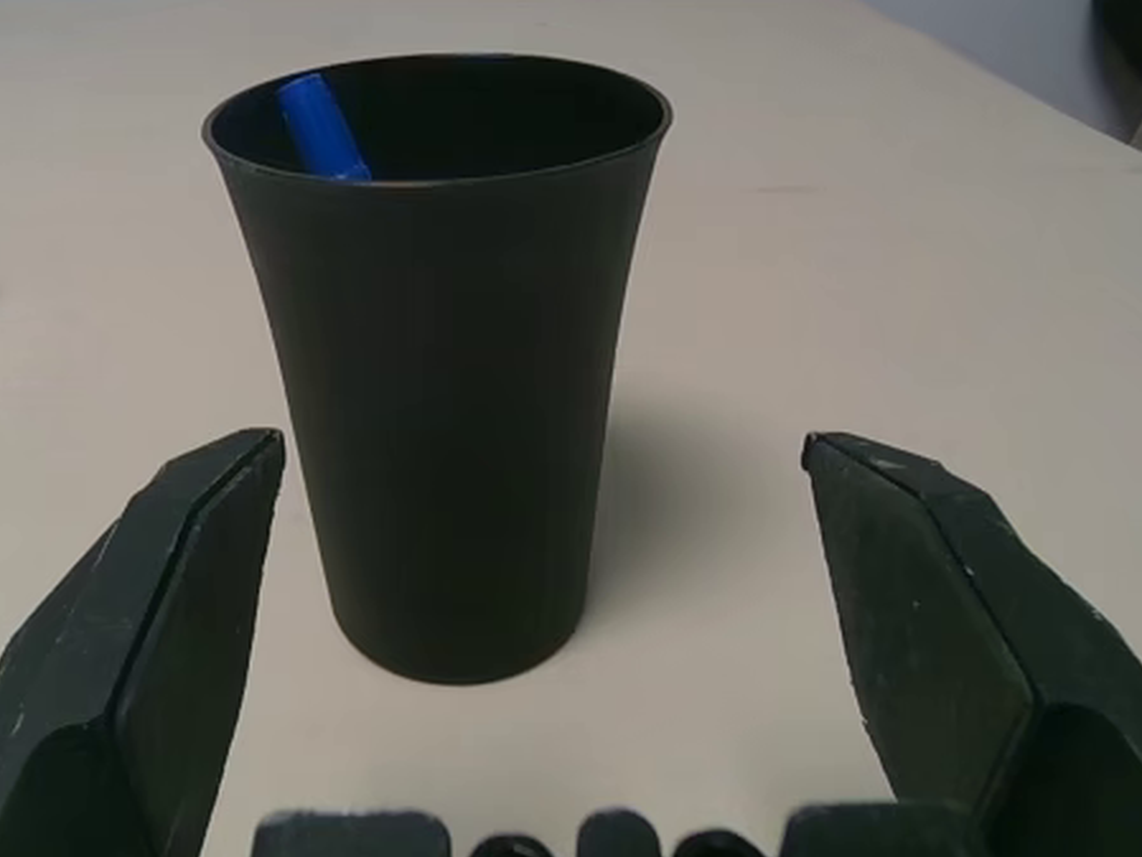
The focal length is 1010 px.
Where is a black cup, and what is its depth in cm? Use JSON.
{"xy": [446, 349], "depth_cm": 17.1}
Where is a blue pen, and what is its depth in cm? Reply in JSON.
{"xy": [321, 128], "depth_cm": 20.2}
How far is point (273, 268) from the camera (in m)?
0.174
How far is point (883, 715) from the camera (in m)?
0.101
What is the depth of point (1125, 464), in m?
0.273
